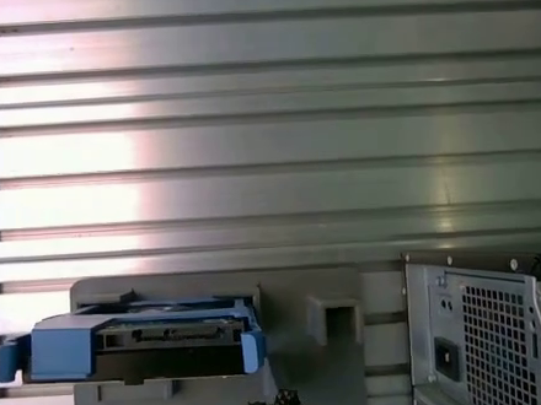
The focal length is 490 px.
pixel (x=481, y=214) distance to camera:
39 centimetres
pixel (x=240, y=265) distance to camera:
37 centimetres
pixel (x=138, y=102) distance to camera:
37 centimetres
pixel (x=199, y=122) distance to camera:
38 centimetres
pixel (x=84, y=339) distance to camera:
20 centimetres
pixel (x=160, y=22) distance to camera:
38 centimetres
